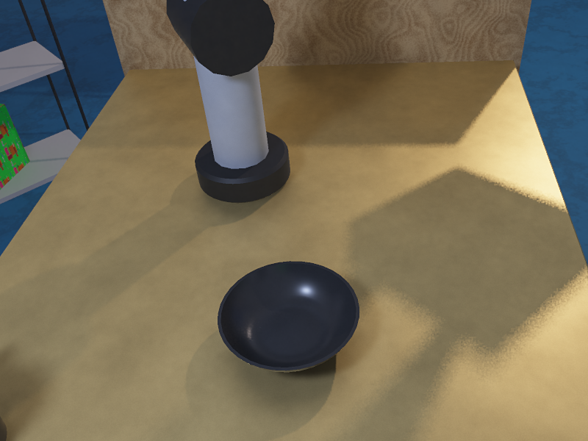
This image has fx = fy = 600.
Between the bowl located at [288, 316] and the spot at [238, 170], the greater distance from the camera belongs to the spot at [238, 170].
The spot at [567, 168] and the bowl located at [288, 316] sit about 138.8cm from each other.
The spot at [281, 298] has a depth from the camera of 56.9cm.
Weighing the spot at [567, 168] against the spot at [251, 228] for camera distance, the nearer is the spot at [251, 228].
